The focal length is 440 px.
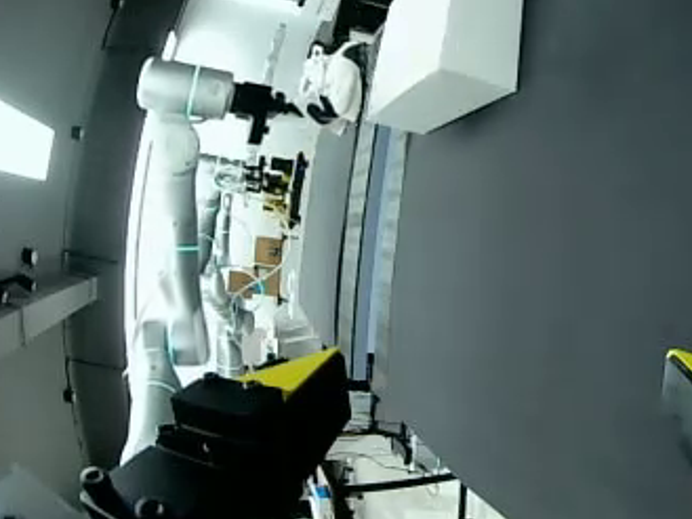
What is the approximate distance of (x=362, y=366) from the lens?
1442 mm

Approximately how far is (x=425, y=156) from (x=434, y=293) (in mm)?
311

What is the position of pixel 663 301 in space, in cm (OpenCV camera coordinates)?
(29.5, 5.0, 34.1)

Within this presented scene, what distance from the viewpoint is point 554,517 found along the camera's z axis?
47.2 centimetres

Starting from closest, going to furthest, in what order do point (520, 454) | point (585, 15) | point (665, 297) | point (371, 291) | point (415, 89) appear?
1. point (665, 297)
2. point (585, 15)
3. point (520, 454)
4. point (415, 89)
5. point (371, 291)

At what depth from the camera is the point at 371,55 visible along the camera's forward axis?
169.9 centimetres

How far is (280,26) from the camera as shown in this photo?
403.2 cm

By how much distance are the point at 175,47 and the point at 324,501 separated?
14.681ft

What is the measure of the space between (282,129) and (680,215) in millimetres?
4149

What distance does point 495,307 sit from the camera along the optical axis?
2.113 ft

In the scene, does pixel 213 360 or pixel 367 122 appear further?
pixel 213 360

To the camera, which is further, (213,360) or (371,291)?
(213,360)

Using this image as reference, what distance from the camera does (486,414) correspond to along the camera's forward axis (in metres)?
0.649

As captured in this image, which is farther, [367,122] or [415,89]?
[367,122]

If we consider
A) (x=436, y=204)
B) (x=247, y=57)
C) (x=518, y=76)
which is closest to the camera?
(x=518, y=76)

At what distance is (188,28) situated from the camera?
4.290 m

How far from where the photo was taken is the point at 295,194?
3.933 m

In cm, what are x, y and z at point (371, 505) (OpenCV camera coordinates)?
(4.5, 241.0, 391.4)

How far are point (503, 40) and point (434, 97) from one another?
158mm

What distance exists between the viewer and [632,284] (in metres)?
0.383

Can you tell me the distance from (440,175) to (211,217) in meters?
1.202

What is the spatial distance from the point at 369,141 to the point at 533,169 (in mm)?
993

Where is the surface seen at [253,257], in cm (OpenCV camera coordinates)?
(-97.5, -0.1, 455.8)
